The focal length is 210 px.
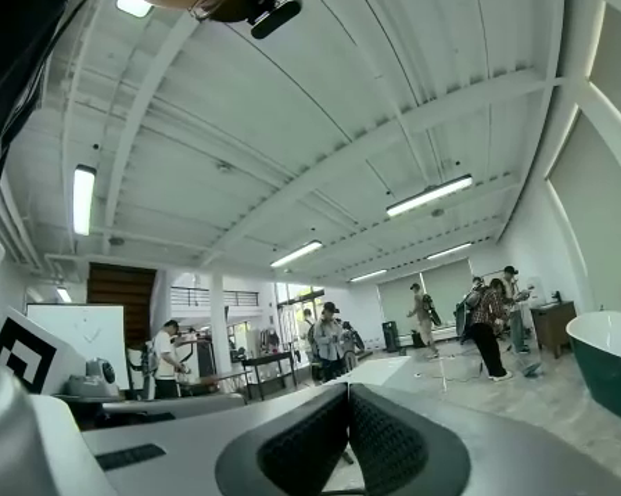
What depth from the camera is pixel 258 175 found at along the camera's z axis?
240.9 centimetres

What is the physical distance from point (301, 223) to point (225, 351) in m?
2.856

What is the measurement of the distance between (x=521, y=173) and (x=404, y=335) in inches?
182.09

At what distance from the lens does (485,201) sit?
322.1cm

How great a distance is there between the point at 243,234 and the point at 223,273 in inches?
65.56

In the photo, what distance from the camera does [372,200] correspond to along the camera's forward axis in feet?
10.258

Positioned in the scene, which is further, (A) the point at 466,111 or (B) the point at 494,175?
(B) the point at 494,175

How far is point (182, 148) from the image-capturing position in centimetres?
189.2

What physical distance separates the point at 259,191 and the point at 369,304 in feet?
14.134

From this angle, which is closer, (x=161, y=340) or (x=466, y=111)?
(x=466, y=111)

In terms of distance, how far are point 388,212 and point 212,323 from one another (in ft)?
12.361

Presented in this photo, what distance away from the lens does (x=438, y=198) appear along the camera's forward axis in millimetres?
3124

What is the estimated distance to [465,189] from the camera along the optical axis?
9.444 ft

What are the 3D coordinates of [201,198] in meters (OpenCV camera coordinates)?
(-1.395, -0.649, 2.634)

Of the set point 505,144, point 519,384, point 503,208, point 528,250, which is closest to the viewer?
point 519,384

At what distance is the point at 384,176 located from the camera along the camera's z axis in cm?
261.8

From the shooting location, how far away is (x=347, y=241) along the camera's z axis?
420.3 cm

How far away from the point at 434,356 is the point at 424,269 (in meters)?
2.262

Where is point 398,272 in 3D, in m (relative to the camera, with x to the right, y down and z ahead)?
(2.424, 0.636, 5.443)

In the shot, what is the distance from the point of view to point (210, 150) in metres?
1.977

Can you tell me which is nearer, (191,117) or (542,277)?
(191,117)

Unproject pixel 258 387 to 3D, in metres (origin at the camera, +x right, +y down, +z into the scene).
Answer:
(-1.152, 2.770, 3.714)

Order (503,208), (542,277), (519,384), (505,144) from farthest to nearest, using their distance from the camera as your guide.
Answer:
(503,208)
(542,277)
(505,144)
(519,384)
